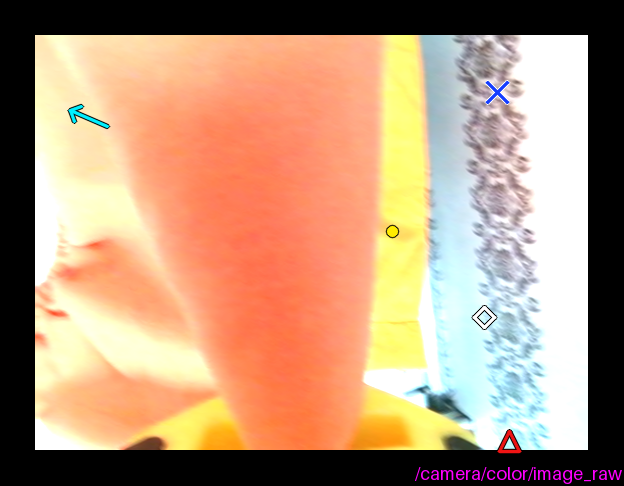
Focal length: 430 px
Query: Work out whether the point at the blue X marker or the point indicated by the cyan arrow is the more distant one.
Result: The point at the blue X marker.
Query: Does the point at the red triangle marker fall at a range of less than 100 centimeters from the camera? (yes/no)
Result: Yes.
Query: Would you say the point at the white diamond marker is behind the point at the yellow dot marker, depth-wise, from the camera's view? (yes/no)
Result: Yes.
